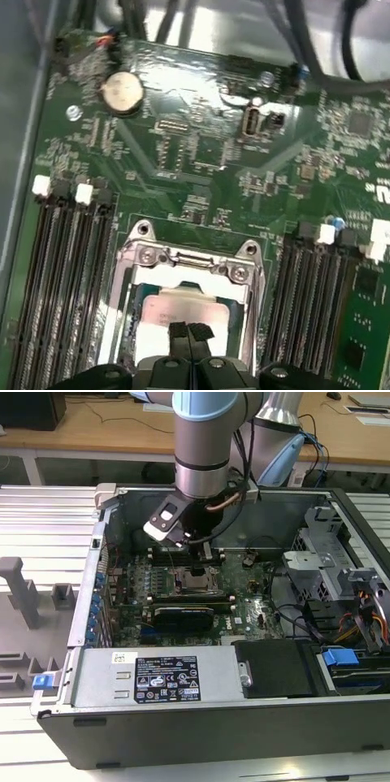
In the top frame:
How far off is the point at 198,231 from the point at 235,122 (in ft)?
0.194

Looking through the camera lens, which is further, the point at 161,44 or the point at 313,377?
the point at 161,44

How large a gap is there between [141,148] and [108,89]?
0.034m

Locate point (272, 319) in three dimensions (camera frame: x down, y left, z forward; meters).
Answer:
(0.063, -0.039, 0.184)

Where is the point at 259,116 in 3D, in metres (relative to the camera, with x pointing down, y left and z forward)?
(-0.037, -0.031, 0.175)

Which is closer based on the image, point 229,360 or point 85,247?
point 229,360

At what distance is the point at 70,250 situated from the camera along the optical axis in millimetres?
177

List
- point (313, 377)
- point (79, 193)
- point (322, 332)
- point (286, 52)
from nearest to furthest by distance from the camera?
point (313, 377), point (79, 193), point (322, 332), point (286, 52)

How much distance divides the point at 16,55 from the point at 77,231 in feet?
0.280

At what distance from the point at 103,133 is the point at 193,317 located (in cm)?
10.2

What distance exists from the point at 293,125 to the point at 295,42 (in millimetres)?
48

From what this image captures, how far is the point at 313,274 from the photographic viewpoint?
0.604ft

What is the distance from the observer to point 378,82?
18.6 centimetres

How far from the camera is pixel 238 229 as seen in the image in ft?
0.610

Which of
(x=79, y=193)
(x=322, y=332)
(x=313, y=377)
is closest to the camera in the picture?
(x=313, y=377)

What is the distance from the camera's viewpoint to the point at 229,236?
185 millimetres

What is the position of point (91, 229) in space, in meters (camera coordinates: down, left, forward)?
(0.018, 0.052, 0.177)

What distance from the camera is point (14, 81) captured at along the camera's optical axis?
0.152 m

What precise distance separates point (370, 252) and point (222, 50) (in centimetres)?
12.9

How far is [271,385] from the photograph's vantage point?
10.6 cm

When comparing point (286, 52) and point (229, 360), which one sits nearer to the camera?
point (229, 360)

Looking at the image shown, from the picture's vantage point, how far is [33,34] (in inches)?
6.30

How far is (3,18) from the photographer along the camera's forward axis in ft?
0.437
